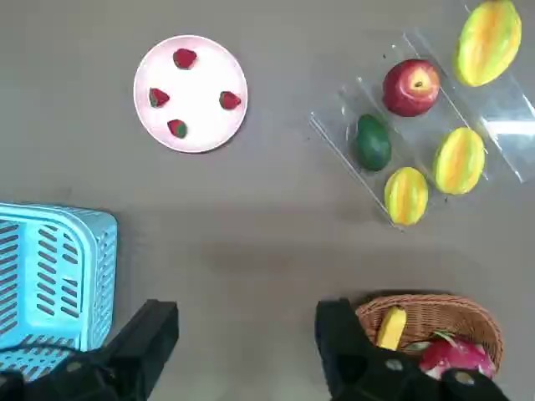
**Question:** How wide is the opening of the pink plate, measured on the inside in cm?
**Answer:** 18.2 centimetres

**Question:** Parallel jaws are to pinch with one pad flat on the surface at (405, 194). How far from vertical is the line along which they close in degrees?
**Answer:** 30°

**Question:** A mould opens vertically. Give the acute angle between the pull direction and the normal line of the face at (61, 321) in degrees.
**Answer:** 16°

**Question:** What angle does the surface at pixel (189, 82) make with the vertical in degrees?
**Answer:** 89°

